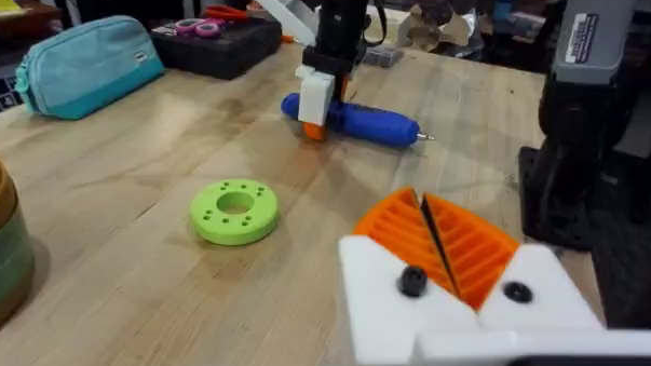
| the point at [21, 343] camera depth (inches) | 11 |
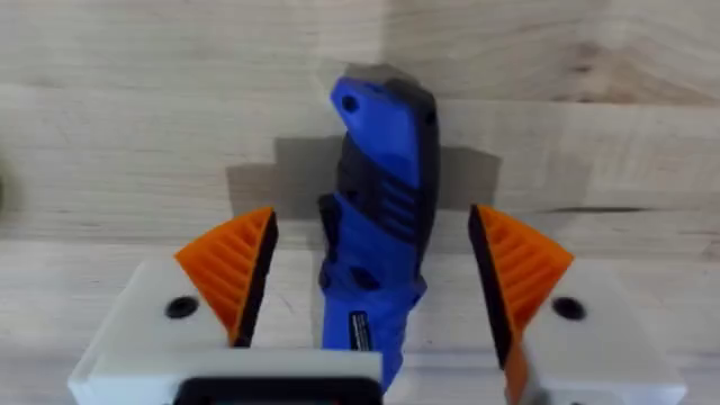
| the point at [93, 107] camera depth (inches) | 8 |
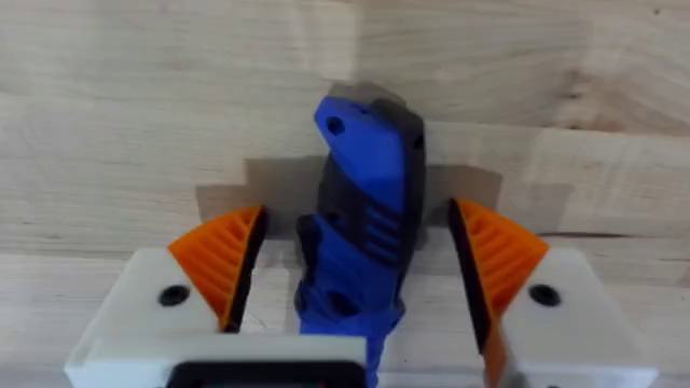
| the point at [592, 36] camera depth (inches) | 6 |
